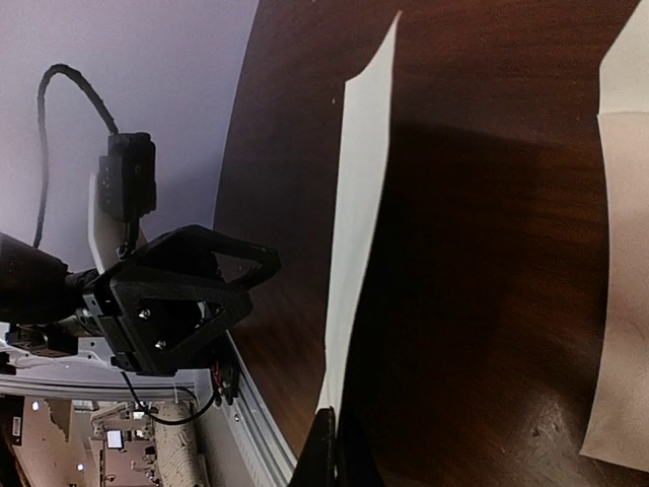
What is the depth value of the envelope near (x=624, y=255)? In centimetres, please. 8 centimeters.
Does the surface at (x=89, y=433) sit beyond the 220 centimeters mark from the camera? yes
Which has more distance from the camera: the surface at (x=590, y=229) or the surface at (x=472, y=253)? I'd go with the surface at (x=472, y=253).
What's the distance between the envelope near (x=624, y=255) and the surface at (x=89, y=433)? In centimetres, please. 503 centimeters
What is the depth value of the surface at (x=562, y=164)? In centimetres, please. I'd estimate 10 centimeters.
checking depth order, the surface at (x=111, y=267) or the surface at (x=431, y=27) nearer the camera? The surface at (x=431, y=27) is in front.
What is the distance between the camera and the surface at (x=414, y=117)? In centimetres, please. It's 17 centimeters away.
